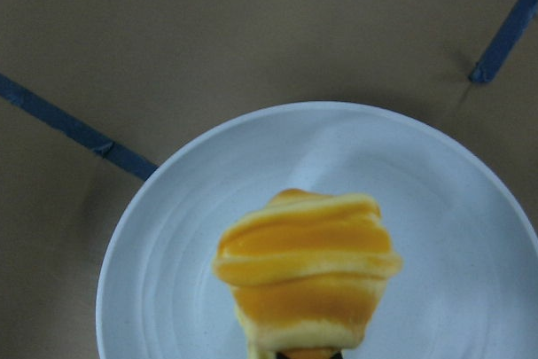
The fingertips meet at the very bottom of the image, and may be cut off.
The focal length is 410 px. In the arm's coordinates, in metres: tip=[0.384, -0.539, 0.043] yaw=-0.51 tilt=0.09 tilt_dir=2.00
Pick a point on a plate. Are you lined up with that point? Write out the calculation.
Plate: at (463, 324)
Spot straight below the gripper: (305, 357)
Gap right in the image ≈ 0.077 m
Gap up in the image ≈ -0.002 m
Image right, in the arm's axes = (cos(yaw), sin(yaw)) = (cos(-0.51), sin(-0.51)) = (0.873, -0.488)
Image up, in the arm's axes = (-sin(yaw), cos(yaw)) = (0.488, 0.873)
Move = gap right · image right + gap up · image up = 0.077 · (0.873, -0.488) + (-0.002) · (0.488, 0.873) = (0.066, -0.039) m
New position = tip + move = (0.384, -0.539) + (0.066, -0.039) = (0.450, -0.578) m
Distance to move = √(0.066² + (-0.039)²) = 0.077 m
Lined up (within 0.02 m)? 0.077 ≥ 0.02, so no
